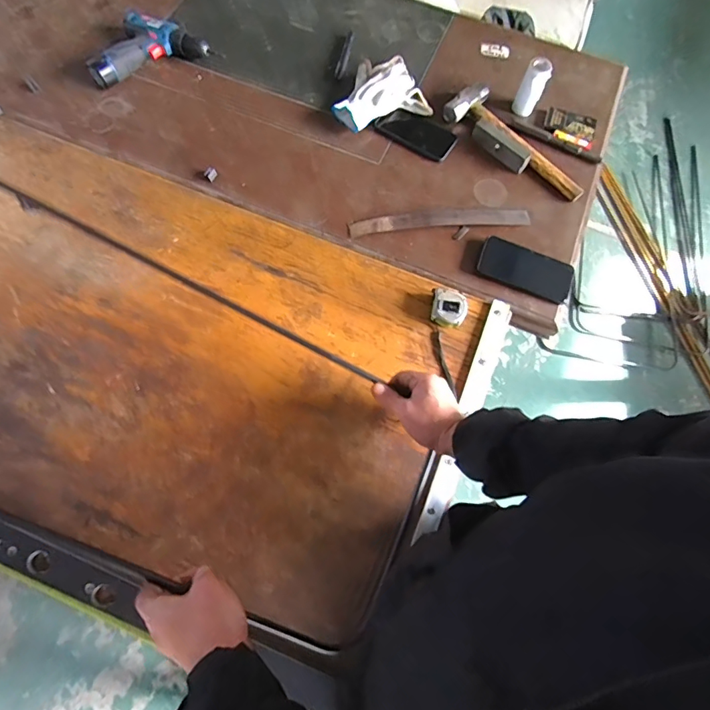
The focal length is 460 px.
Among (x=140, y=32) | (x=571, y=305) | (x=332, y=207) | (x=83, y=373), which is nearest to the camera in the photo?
(x=83, y=373)

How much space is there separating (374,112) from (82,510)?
2.773ft

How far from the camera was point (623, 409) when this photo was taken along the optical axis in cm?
148.7

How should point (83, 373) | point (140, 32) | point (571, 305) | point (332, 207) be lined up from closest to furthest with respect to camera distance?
point (83, 373)
point (332, 207)
point (140, 32)
point (571, 305)

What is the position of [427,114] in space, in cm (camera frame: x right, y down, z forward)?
(14.6, -48.5, 90.1)

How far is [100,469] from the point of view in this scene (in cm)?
67.8

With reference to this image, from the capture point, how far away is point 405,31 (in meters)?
0.996

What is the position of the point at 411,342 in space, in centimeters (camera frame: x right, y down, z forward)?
(9.3, -2.2, 75.5)

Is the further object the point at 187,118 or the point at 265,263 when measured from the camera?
the point at 187,118

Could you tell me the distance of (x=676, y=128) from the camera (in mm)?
1953

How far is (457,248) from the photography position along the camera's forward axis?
0.812 metres

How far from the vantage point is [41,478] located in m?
0.670

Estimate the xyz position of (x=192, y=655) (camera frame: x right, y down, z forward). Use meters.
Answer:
(-0.148, 0.274, 0.430)

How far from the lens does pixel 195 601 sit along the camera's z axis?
46.2 cm

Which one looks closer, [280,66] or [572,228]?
[572,228]

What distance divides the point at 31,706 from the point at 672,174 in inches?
108.39

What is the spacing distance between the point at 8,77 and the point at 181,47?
1.125 ft

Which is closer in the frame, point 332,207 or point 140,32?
point 332,207

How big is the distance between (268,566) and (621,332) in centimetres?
145.8

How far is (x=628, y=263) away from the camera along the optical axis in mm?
1696

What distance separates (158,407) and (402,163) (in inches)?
24.64

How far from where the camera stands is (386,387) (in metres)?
0.638

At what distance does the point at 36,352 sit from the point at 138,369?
165mm
